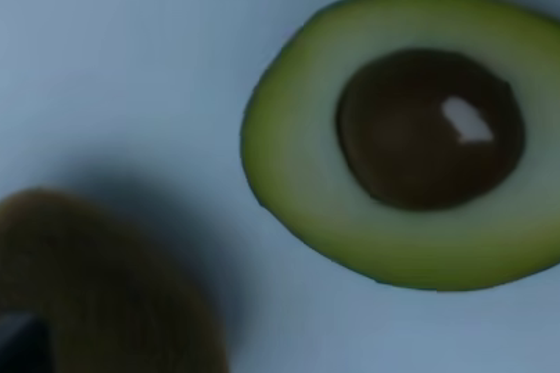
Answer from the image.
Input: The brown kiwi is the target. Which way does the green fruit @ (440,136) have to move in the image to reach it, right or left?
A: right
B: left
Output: B
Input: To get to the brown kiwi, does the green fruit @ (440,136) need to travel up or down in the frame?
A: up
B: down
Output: B
